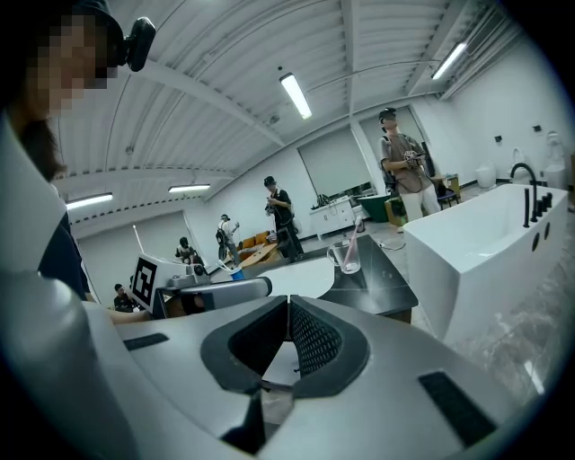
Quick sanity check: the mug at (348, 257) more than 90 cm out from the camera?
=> no
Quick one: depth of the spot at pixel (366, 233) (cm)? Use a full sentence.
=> From the lens, the spot at pixel (366, 233) is about 262 cm away.
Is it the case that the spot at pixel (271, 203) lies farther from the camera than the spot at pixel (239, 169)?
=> no
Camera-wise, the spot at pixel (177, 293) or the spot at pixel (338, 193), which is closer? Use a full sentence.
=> Of the spot at pixel (177, 293) and the spot at pixel (338, 193), the one in front from the camera's view is the spot at pixel (177, 293).
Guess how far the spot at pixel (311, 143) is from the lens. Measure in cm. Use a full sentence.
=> The camera sees the spot at pixel (311, 143) at a depth of 342 cm.
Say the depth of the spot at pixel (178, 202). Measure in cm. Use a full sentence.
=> The distance from the camera to the spot at pixel (178, 202) comes out to 390 cm.
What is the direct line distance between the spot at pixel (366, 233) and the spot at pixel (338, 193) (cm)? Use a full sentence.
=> The 3D distance between the spot at pixel (366, 233) and the spot at pixel (338, 193) comes to 146 cm.
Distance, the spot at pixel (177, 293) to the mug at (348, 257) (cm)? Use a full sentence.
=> Measured point to point, the spot at pixel (177, 293) and the mug at (348, 257) are 42 cm apart.
